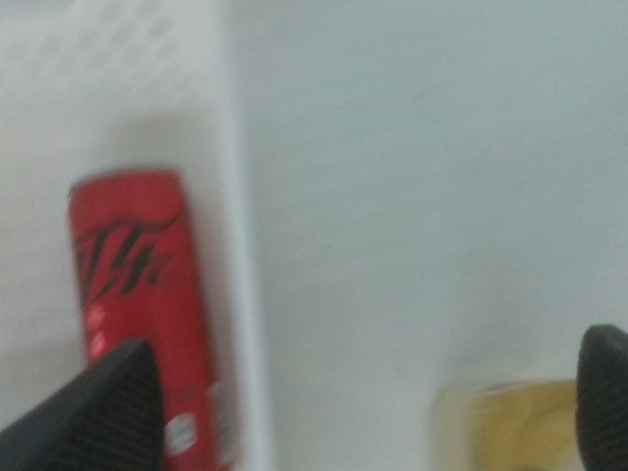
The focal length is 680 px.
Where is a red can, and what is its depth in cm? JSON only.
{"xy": [142, 313], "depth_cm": 27.2}
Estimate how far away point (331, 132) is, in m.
0.376
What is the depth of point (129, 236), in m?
0.281
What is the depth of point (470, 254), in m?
0.363
